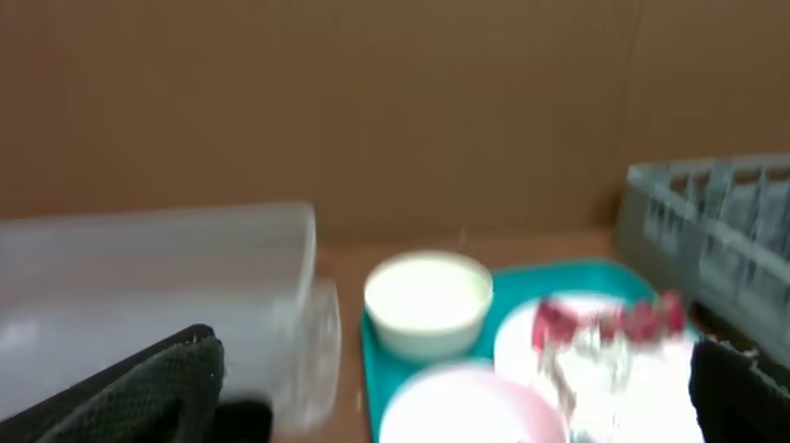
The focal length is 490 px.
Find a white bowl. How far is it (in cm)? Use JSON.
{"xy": [429, 285], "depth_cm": 49.0}
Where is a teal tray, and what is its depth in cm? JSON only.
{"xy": [525, 283], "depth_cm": 54.7}
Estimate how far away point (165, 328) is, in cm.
46.5
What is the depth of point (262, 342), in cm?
42.2
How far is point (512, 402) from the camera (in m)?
0.350
